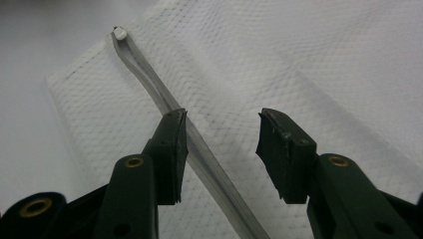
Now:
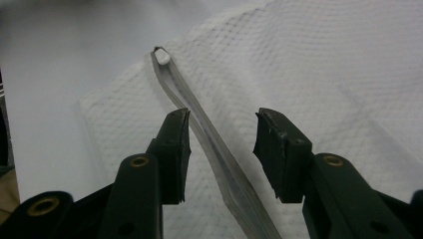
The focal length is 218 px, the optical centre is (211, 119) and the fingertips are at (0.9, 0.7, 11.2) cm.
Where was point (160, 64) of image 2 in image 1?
[118, 40]
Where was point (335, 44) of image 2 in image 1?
[271, 15]
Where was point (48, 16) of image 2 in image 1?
[12, 7]
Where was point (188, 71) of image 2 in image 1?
[143, 44]
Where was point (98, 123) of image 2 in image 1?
[65, 97]
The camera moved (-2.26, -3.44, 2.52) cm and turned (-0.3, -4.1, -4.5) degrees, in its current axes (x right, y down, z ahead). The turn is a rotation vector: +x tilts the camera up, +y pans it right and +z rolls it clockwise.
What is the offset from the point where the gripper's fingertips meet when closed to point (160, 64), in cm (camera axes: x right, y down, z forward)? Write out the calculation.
In image 1: (118, 40)
Lens distortion: small
With the camera's turn undone = (118, 40) rotated by (0.3, 4.1, 4.5) degrees = (142, 35)
Parallax in y = 35 − 64 = -29 px
Pixels from centre = 35 − 119 = -84 px
Depth = (focal length × move down − pixels from centre × move ahead) ÷ parallax = (218 × (-3.44) − (-84) × 2.52) ÷ (-29) = (-749.92 − (-211.68)) ÷ (-29) = -538.24 ÷ (-29) = 18.6 cm
Right of the camera = (x − centre x) × depth ÷ focal length = (160 − 211) × 18.6 ÷ 218 = -4.4 cm
Down from the camera = (y − centre y) × depth ÷ focal length = (64 − 119) × 18.6 ÷ 218 = -4.7 cm
Offset = (right, down, depth) − fingertips = (-4.4, -4.7, 18.6) − (0.9, 0.7, 11.2) = (-5.3, -5.4, 7.4) cm
Is that point where the fingertips would close? no
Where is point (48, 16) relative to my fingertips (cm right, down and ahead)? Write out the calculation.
In image 1: (12, 7)
Lens distortion: small
With the camera's turn undone = (12, 7) rotated by (0.3, 4.1, 4.5) degrees = (47, -2)
Parallax in y = -2 − 16 = -18 px
Pixels from centre = -2 − 119 = -121 px
Depth = (focal length × move down − pixels from centre × move ahead) ÷ parallax = (218 × (-3.44) − (-121) × 2.52) ÷ (-18) = (-749.92 − (-304.92)) ÷ (-18) = -445 ÷ (-18) = 24.7 cm
Right of the camera ≈ -18.7 cm
Down from the camera ≈ -11.8 cm
Offset = (right, down, depth) − fingertips = (-18.7, -11.8, 24.7) − (0.9, 0.7, 11.2) = (-19.6, -12.5, 13.5) cm
Is that point where the fingertips would close? no
